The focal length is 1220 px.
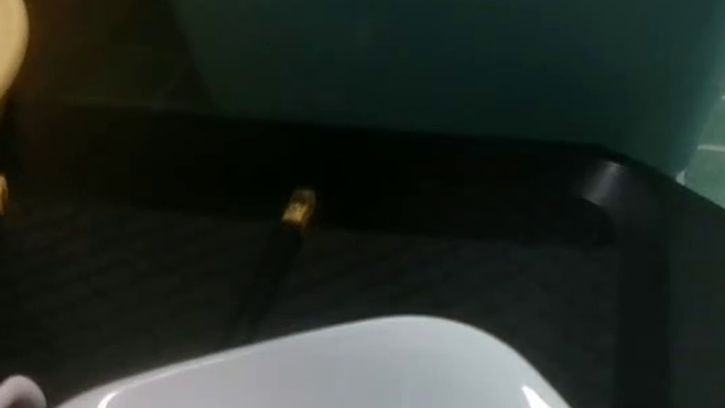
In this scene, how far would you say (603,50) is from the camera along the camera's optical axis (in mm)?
398

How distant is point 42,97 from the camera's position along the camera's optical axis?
0.469m

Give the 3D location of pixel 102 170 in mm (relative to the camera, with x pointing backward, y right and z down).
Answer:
(-447, -88, -11)

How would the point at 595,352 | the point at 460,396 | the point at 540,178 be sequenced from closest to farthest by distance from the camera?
the point at 460,396, the point at 595,352, the point at 540,178

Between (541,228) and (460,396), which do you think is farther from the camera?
(541,228)

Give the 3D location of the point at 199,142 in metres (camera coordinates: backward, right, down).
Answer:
(-0.447, -0.056, -0.021)

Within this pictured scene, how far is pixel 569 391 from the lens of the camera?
344mm

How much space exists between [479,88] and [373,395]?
152 millimetres

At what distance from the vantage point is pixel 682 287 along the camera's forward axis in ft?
1.113

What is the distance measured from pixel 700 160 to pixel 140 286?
210 millimetres

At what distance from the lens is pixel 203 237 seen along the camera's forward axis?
16.33 inches

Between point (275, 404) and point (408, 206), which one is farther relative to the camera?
point (408, 206)

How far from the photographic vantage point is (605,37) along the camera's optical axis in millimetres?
392

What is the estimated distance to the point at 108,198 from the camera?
0.435 meters

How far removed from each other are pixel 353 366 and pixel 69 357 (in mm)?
101

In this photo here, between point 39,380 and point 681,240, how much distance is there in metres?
0.189

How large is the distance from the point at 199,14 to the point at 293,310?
0.348ft

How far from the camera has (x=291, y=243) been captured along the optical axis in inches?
16.01

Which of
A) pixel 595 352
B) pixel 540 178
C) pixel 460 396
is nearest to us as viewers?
pixel 460 396

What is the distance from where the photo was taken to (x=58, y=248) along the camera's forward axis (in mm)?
412

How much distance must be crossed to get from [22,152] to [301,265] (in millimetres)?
114

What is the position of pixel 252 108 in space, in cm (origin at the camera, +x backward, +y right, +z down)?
(-45.5, -3.8, -3.3)
